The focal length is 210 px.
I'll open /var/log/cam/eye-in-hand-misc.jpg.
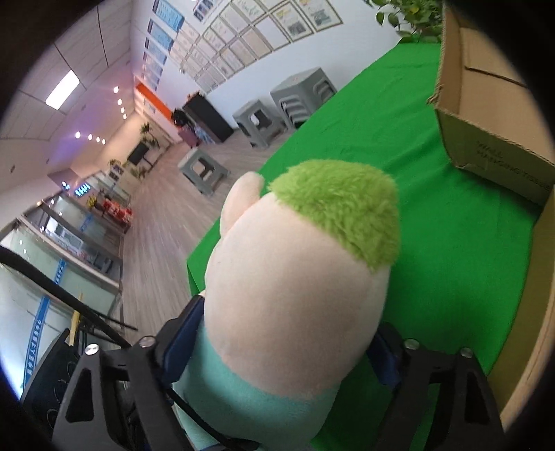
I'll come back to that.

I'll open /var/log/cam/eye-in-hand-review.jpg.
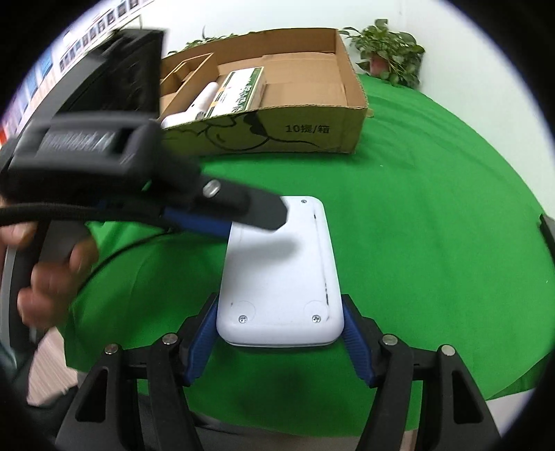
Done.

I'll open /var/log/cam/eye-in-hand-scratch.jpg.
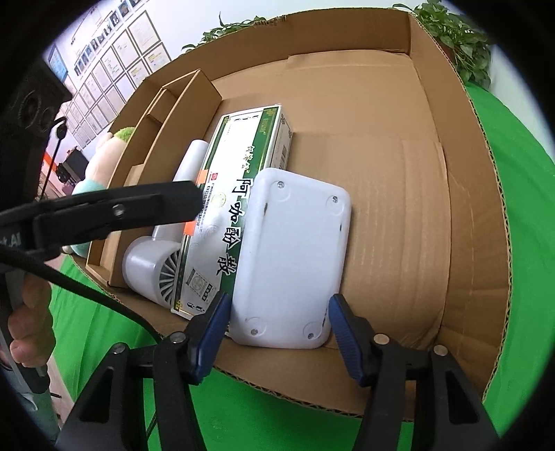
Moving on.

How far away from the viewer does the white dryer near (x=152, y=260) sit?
Around 127 mm.
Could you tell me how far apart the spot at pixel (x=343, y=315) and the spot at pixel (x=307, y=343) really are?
My estimate is 29 mm.
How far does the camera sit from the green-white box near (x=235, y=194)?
129 mm.
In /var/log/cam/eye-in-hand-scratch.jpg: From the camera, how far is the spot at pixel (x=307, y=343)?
Maybe 103 mm.
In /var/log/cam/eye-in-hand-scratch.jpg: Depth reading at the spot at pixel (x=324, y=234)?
The depth is 109 mm.
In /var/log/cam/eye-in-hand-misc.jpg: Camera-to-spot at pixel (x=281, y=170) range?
About 310 mm from the camera.
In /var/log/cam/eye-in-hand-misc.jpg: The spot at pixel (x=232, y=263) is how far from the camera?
Approximately 81 mm.
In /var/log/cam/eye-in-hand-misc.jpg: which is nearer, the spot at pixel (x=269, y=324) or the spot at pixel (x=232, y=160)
I'd say the spot at pixel (x=269, y=324).
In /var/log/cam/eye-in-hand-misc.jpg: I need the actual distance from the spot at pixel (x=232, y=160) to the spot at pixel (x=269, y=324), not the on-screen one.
Around 2652 mm.
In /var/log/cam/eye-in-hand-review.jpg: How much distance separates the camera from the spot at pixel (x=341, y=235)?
157 mm from the camera.
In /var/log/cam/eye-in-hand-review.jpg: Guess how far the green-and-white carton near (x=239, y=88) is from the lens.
The depth is 232 mm.
